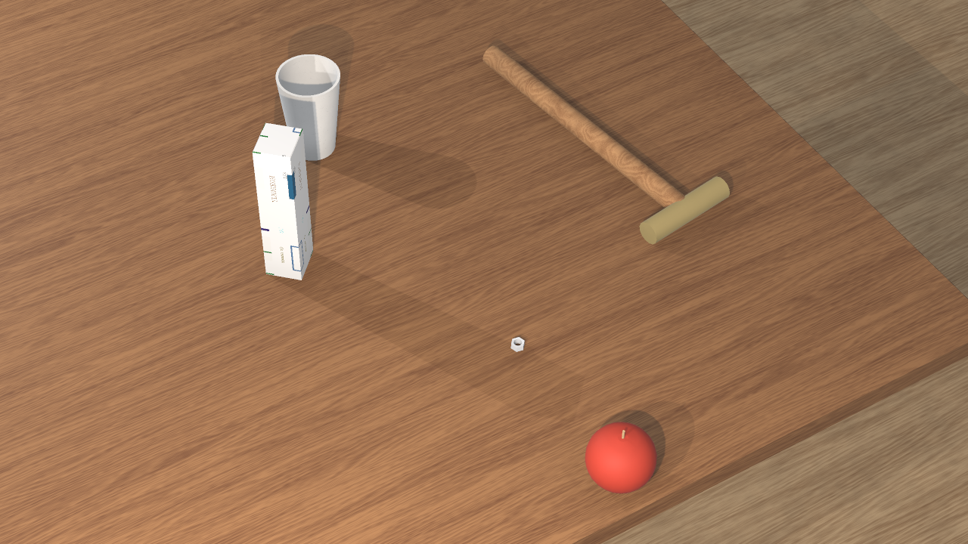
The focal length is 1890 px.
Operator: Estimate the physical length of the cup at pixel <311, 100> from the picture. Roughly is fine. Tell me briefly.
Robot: It's 0.1 metres long.
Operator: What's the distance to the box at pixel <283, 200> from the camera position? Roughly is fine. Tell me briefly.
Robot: About 1.9 metres from the camera.
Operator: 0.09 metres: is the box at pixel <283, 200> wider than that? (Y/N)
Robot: N
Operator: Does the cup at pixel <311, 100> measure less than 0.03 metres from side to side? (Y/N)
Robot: N
